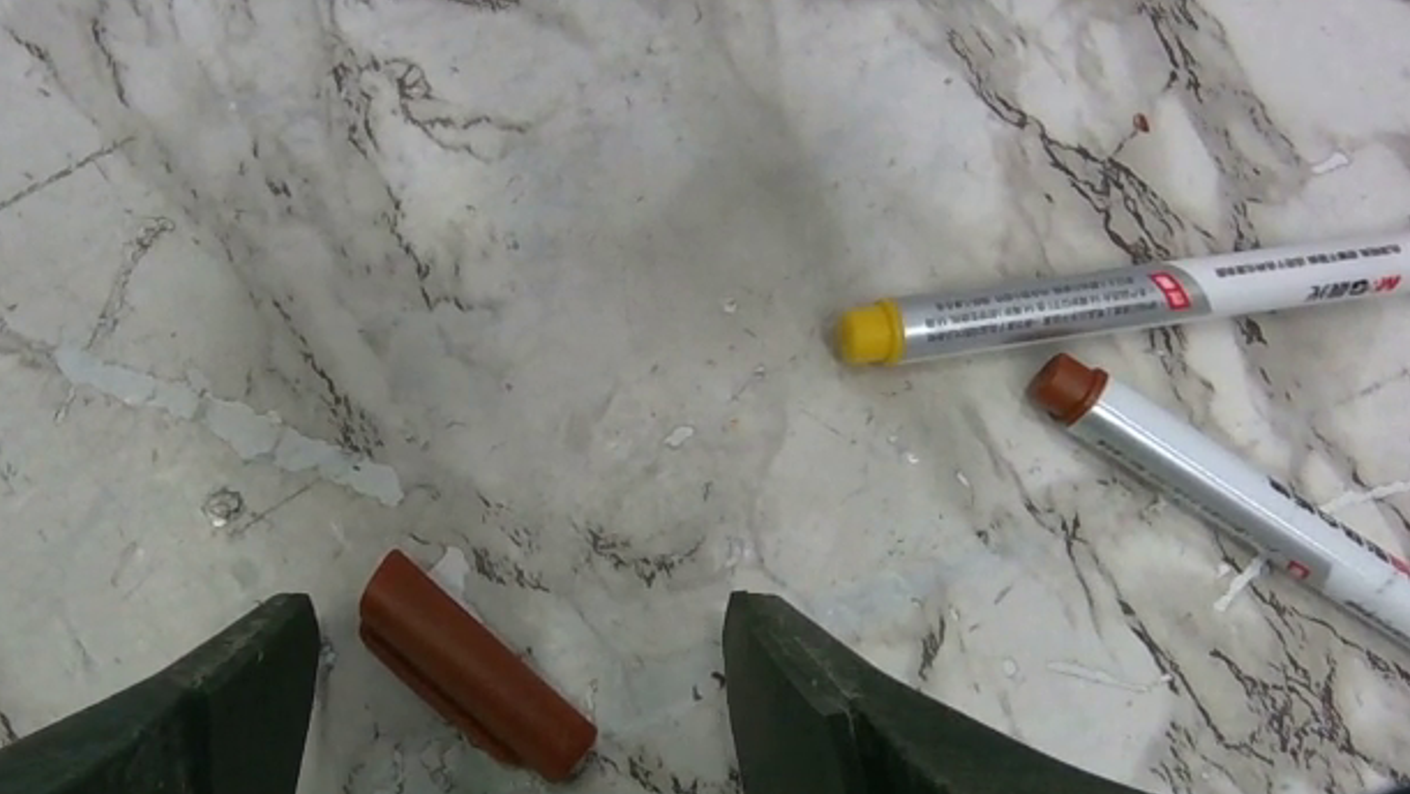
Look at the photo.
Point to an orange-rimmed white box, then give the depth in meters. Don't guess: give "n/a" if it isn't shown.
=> n/a
How wide does the loose red-brown cap at (x=476, y=693) measure? Don't guess: give "n/a" if it isn't shown.
=> The real-world width of the loose red-brown cap at (x=476, y=693) is close to 0.015 m.
